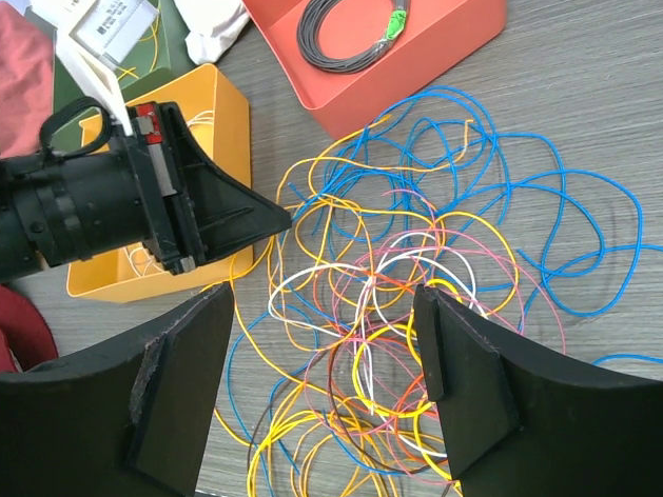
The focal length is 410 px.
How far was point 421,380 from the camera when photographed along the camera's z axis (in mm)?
300

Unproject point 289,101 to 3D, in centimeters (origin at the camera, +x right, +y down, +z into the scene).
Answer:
(-4.3, -15.1, 42.3)

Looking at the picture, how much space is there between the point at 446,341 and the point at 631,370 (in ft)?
0.695

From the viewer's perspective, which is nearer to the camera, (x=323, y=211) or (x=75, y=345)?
(x=323, y=211)

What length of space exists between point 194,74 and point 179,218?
0.220 metres

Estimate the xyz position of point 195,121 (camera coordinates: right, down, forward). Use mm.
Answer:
(-149, -139, 452)

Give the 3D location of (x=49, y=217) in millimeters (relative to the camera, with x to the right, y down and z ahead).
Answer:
(-142, -16, 205)

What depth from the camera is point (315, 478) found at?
1.028ft

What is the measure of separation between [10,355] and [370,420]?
39.9 cm

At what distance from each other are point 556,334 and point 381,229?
0.492 feet

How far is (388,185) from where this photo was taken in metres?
0.353

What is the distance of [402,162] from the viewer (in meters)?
0.350

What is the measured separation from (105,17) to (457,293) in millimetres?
261

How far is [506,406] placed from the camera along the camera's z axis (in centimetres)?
7.7

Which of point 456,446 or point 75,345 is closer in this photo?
point 456,446

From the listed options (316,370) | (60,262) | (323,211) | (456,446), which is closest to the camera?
(456,446)

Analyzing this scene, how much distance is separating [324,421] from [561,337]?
178mm

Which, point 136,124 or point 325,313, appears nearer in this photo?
point 136,124

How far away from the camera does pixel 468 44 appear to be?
0.340 meters

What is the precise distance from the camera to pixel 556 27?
33.1 cm

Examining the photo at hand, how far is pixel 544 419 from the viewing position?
63 mm

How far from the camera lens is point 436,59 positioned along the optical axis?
0.338 meters

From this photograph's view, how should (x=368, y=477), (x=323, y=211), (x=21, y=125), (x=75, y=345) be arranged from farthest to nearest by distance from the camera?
(x=21, y=125) → (x=75, y=345) → (x=323, y=211) → (x=368, y=477)
